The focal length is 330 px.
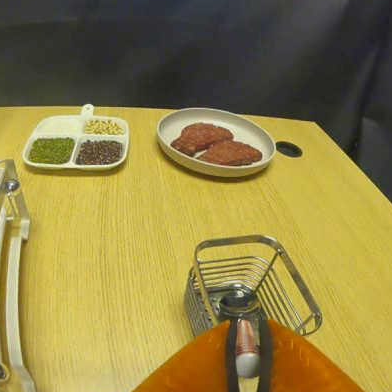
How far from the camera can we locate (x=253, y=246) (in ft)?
1.244

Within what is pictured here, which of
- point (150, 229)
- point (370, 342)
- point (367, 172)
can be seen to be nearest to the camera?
point (370, 342)

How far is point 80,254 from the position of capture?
0.335 m

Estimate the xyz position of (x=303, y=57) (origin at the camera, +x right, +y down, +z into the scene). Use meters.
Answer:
(0.268, -0.422, 0.757)

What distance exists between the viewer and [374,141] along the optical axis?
883mm

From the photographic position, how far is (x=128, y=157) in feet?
1.631

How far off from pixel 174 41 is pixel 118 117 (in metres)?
0.258

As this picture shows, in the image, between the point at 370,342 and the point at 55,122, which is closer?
the point at 370,342

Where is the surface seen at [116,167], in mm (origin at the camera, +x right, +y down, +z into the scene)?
(-118, -48, 474)

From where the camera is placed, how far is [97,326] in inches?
10.58

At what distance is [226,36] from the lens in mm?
682

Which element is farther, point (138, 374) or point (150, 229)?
point (150, 229)

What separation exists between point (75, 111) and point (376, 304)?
0.602 metres

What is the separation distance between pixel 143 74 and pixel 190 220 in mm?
479

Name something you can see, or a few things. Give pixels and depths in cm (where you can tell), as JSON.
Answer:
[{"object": "wooden counter", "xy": [124, 243], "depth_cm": 35.8}, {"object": "wire basket", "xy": [255, 279]}, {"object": "slim silver spoon", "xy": [245, 334]}]

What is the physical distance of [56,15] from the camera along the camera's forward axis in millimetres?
544

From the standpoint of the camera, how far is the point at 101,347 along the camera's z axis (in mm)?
251

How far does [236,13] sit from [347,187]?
20.40 inches
